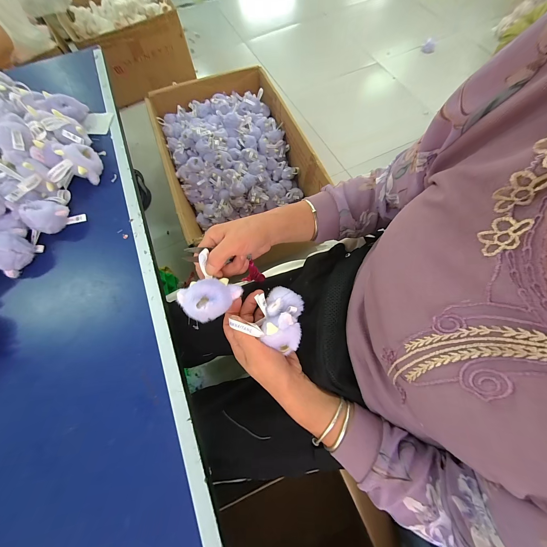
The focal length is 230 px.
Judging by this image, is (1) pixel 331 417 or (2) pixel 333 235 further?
(2) pixel 333 235

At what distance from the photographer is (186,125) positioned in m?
0.904

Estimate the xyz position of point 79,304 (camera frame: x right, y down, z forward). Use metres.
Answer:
(-0.293, 0.047, 0.351)

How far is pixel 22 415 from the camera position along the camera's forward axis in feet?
0.970

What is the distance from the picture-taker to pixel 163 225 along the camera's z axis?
102.3 centimetres

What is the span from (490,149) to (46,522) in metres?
0.569

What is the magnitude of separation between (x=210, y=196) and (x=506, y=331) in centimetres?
93.0

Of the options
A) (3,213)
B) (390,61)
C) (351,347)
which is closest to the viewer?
(351,347)

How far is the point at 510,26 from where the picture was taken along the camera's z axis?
118.3 cm

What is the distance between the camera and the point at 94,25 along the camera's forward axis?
3.683 ft

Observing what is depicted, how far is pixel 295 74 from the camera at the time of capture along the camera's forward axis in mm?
1486

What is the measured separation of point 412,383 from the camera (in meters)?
0.211

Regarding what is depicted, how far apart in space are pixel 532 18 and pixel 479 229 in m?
1.897

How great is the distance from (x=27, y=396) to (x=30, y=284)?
16.3cm

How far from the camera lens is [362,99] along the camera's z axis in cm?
140.7

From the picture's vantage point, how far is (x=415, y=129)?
111.0cm

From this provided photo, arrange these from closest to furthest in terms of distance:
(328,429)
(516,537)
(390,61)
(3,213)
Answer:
(516,537) < (328,429) < (3,213) < (390,61)

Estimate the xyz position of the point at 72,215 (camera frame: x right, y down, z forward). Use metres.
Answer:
(-0.338, -0.097, 0.391)

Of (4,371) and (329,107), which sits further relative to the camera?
(329,107)

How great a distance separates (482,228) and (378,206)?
195 millimetres

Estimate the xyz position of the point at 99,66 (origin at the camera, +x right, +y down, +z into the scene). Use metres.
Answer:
(-0.397, -0.473, 0.532)

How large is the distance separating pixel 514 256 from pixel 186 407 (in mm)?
352

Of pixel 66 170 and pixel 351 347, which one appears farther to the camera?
pixel 66 170
